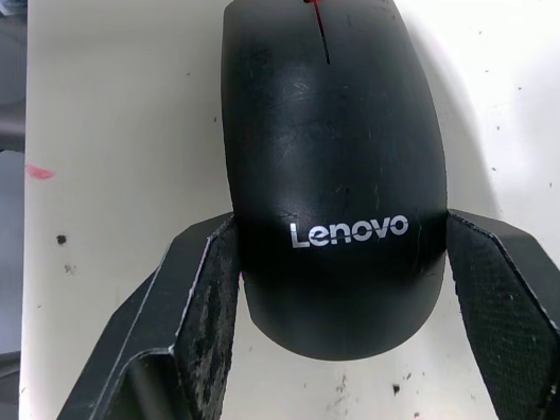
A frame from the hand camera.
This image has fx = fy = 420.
Q: depth from camera for the point at 30,397
(Unit: cm) Use a full sentence.
A: In this image, the depth of the point at 30,397 is roughly 13.3 cm.
Q: Assess if the point at 184,269 is at a larger distance from the camera than the point at 542,129. Answer yes or no.
A: no
Q: What is the distance between the camera and the point at 410,405? (Unit: cm) Use a full sentence.
A: Measured from the camera, the point at 410,405 is 13.2 cm away.
Q: From the point at 184,269, how far is the point at 349,126? (Unit: cm) Use a full sentence.
A: As the crow flies, the point at 184,269 to the point at 349,126 is 4.8 cm.
Q: Estimate, in the real 3D scene, the distance from the point at 542,129 to the point at 308,206. (Unit: cm) Use a full sentence.
A: A straight line from the point at 542,129 to the point at 308,206 would be 10.5 cm long.
Q: What is the distance between the camera and the point at 308,206? (Unit: cm) Use a full sentence.
A: The point at 308,206 has a depth from the camera of 8.7 cm.
Q: please estimate depth for the point at 389,132
(Unit: cm) Use a full sentence.
A: The photo places the point at 389,132 at a depth of 9.3 cm.
Q: What's the spatial distance between the point at 410,405 and the point at 30,397? (Unit: cm) Use a full sentence.
A: distance from the point at 410,405 to the point at 30,397 is roughly 11.8 cm
